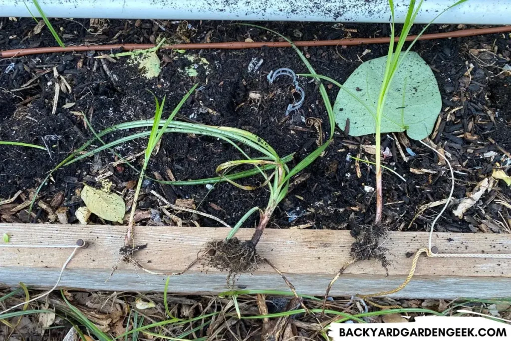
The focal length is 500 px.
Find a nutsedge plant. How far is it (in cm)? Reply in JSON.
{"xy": [149, 151], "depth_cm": 41.3}
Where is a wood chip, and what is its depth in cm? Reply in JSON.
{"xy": [473, 196], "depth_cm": 47.4}
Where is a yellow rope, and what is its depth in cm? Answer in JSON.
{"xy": [403, 282], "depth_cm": 43.7}
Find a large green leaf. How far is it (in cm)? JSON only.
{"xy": [400, 99], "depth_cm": 47.8}
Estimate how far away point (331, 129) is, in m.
0.470
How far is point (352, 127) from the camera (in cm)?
48.0
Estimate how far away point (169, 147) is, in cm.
48.1
